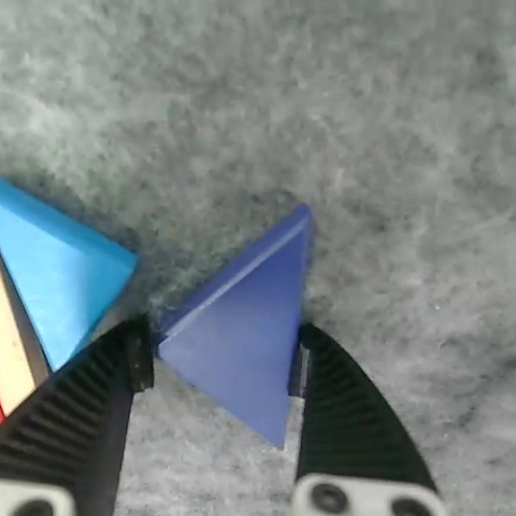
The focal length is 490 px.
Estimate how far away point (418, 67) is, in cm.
8.5
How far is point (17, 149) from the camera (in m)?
0.096
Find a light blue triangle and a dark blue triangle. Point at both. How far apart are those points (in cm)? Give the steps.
Light blue triangle: pixel (56, 274), depth ≈ 10.3 cm
Dark blue triangle: pixel (243, 334), depth ≈ 11.2 cm
Gap across the image ≈ 4.3 cm
Depth gap = 11.2 − 10.3 = 0.9 cm
Total distance = √(gap across the image² + depth gap²) = √(4.3² + 0.9²) = 4.4 cm
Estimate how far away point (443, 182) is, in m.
0.095
